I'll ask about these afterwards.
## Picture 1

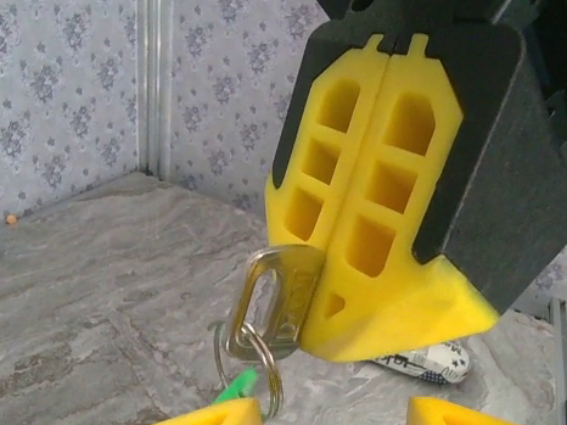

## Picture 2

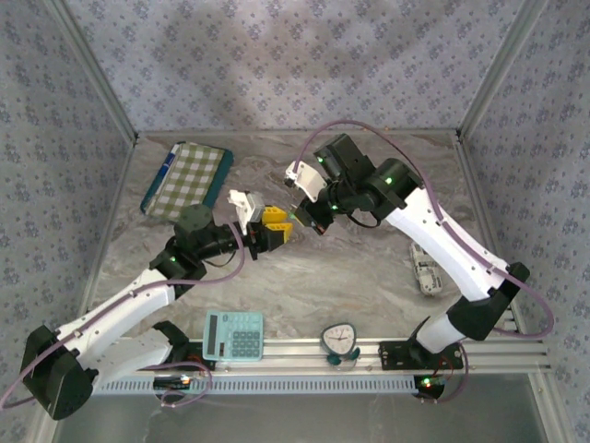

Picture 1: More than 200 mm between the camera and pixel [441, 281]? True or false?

False.

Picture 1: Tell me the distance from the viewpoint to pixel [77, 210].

724 mm.

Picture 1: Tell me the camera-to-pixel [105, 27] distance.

753 mm.

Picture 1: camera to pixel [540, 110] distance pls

78 mm.

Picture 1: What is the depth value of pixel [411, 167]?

83 mm.

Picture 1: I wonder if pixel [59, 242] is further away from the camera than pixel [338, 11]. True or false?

True.

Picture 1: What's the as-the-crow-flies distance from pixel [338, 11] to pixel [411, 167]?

64 mm.

